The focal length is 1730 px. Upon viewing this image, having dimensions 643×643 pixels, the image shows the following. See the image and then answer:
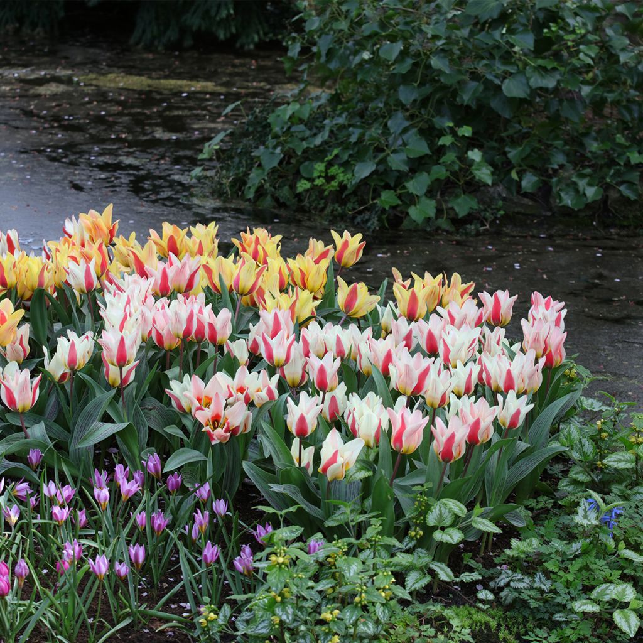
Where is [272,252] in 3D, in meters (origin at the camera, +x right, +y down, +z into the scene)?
(-0.18, -0.25, 6.18)

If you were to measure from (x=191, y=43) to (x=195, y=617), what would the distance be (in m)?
22.0

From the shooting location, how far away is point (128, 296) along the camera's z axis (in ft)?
16.6

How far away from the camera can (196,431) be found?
4.77 m

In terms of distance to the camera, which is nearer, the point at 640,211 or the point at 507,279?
the point at 507,279

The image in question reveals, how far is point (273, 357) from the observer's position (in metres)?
4.64

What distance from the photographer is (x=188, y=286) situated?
5.53 metres

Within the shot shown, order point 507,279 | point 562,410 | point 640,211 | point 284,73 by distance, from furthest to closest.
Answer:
point 284,73 → point 640,211 → point 507,279 → point 562,410

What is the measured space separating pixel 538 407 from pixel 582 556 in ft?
3.19

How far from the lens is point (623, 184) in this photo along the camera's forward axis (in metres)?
11.4

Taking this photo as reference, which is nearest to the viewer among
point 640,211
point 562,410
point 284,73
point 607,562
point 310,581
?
point 310,581

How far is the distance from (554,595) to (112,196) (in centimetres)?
871

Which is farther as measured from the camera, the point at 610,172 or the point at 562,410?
the point at 610,172

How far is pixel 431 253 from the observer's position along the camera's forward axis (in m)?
10.7

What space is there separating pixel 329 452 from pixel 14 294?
6.51ft

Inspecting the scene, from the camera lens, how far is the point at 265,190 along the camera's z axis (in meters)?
12.4

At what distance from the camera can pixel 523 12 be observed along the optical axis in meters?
10.9

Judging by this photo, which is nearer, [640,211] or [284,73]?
[640,211]

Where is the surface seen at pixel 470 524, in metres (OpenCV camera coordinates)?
(0.39, 0.53, 4.49)

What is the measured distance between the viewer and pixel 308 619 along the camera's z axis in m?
3.75

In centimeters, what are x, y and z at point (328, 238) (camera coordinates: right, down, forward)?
(4, -54, 1116)

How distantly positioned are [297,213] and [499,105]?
6.00 feet

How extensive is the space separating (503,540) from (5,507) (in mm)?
1504
